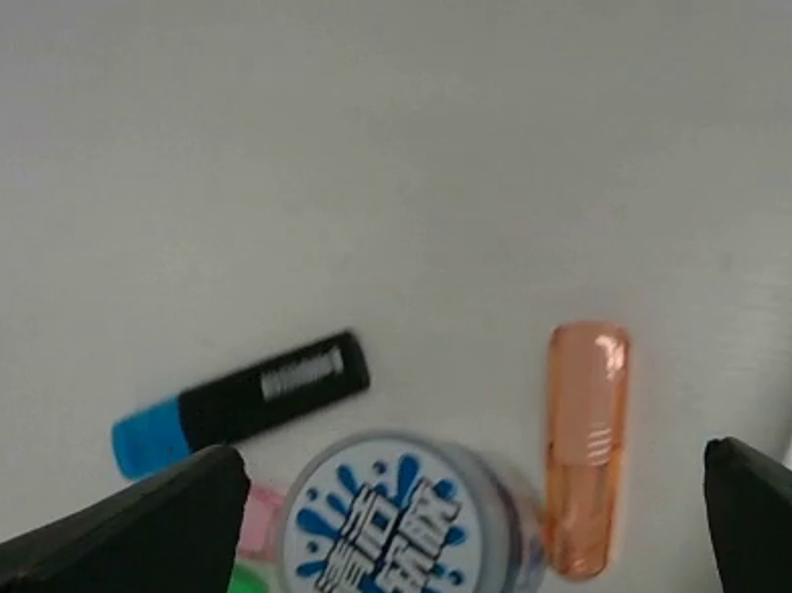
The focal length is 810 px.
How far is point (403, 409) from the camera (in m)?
0.297
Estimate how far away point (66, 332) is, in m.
0.344
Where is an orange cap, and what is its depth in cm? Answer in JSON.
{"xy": [589, 350], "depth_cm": 27.0}
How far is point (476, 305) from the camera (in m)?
0.298
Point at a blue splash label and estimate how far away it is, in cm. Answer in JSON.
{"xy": [382, 541], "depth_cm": 21.7}
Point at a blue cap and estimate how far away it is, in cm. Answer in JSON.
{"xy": [147, 439], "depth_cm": 30.6}
